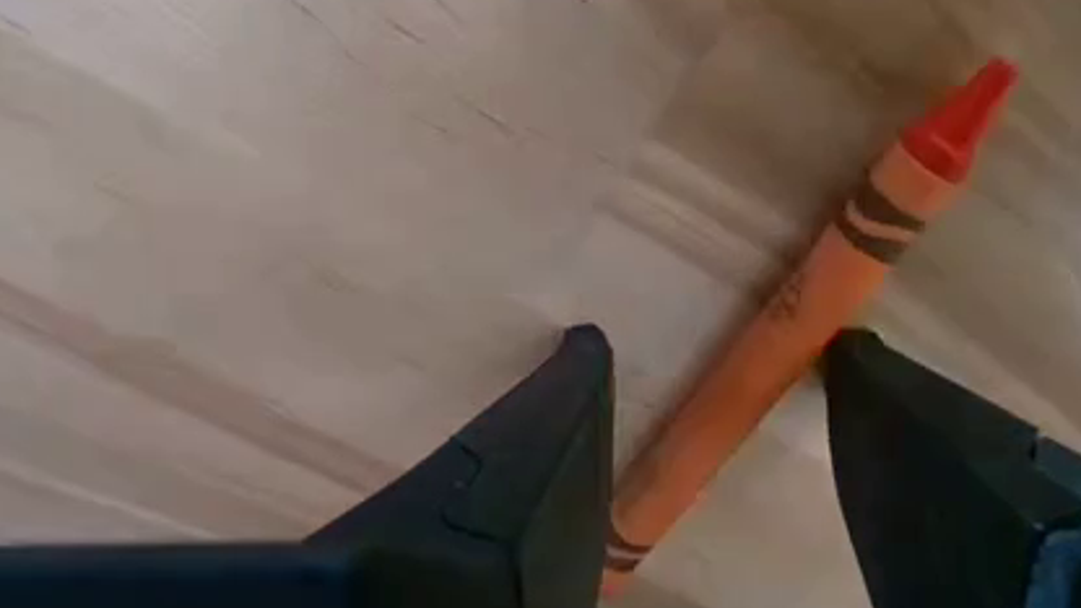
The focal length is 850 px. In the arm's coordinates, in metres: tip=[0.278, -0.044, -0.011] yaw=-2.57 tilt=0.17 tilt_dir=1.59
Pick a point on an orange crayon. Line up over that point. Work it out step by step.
Orange crayon: at (830, 305)
Spot straight below the gripper: (732, 362)
Offset right in the image ≈ 0.010 m
Offset up in the image ≈ 0.012 m
Image right, in the arm's axes = (cos(yaw), sin(yaw)) = (cos(-2.57), sin(-2.57)) = (-0.841, -0.541)
Image up, in the arm's axes = (-sin(yaw), cos(yaw)) = (0.541, -0.841)
Move = offset right · image right + offset up · image up = 0.010 · (-0.841, -0.541) + 0.012 · (0.541, -0.841) = (-0.002, -0.016) m
Goal = tip + move = (0.278, -0.044) + (-0.002, -0.016) = (0.276, -0.060) m
Distance to move = √((-0.002)² + (-0.016)²) = 0.016 m
Lined up already (within 0.02 m)? 0.016 < 0.02, so yes
